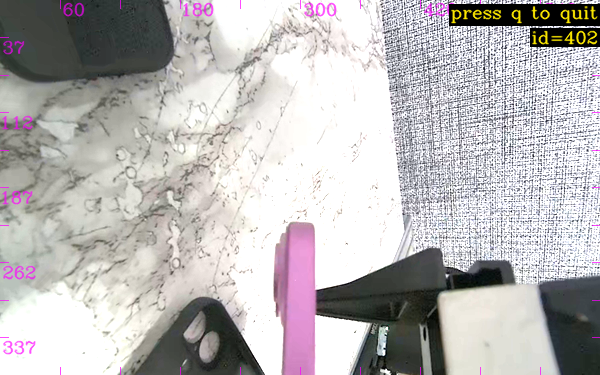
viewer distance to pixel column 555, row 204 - 0.60 m
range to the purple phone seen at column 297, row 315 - 0.07 m
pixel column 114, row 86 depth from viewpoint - 0.15 m
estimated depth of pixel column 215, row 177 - 0.20 m
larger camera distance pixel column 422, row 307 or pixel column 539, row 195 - pixel column 539, row 195
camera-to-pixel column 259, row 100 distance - 0.25 m
